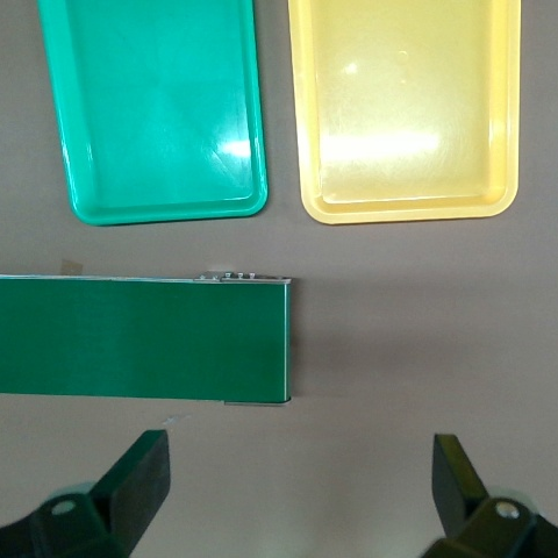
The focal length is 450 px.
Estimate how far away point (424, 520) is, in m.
0.654
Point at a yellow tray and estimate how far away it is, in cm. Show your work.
Position in the image: (402, 105)
Edge pixels: (295, 112), (519, 112)
Apparent size = 519 − 295 = 224 px
Actual size ≈ 26.8 cm
Distance = focal length × actual size / apparent size = 450 × 26.8 / 224 = 53.8 cm
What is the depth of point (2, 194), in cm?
58.9
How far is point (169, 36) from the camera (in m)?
0.549
